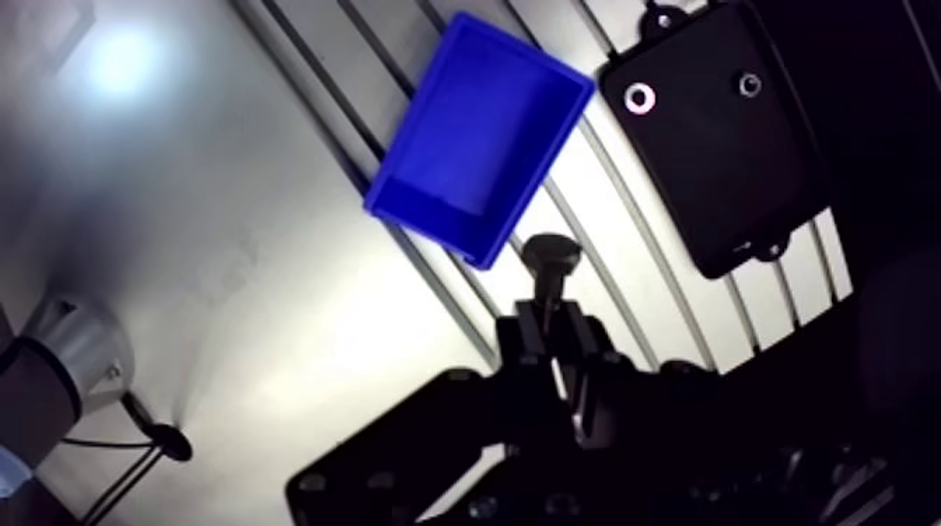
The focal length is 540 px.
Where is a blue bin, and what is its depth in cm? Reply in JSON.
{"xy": [478, 132], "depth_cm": 41.6}
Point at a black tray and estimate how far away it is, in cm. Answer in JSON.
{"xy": [714, 139], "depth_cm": 39.4}
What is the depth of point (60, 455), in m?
0.625
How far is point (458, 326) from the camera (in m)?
0.473
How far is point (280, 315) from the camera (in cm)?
48.4
